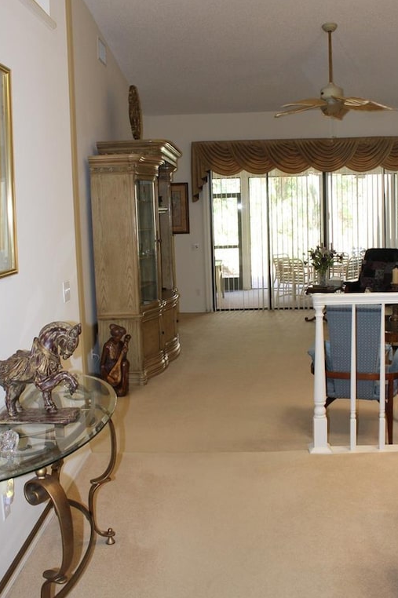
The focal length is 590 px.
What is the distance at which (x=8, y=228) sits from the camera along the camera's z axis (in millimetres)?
2347

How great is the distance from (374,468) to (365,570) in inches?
35.6

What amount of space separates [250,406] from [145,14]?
3.56 metres

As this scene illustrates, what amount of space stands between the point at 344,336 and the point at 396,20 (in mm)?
3456

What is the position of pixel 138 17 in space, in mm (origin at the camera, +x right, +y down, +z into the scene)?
(-553, -2571, 5254)

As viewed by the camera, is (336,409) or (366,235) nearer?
(336,409)

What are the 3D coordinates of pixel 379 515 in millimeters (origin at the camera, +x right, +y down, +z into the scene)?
(828, 993, 2721)

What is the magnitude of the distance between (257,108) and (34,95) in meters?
6.09

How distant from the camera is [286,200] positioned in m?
8.72

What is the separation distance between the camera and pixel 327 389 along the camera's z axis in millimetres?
3732

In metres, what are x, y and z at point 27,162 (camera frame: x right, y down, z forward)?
(-0.77, -0.61, 2.61)

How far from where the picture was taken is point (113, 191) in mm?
5014

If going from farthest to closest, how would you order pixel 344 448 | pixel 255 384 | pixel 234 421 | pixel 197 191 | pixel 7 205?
pixel 197 191
pixel 255 384
pixel 234 421
pixel 344 448
pixel 7 205

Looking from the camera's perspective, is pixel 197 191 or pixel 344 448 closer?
pixel 344 448

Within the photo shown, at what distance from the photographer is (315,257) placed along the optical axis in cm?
792

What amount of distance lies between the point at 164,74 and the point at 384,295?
469cm

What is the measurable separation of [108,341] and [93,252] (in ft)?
2.76

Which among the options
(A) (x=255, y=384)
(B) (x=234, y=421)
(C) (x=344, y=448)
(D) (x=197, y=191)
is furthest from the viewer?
(D) (x=197, y=191)

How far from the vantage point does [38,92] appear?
277cm

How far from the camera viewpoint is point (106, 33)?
221 inches

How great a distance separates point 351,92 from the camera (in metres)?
7.64

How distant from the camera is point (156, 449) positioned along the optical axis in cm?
375

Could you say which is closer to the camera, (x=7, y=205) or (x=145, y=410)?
(x=7, y=205)
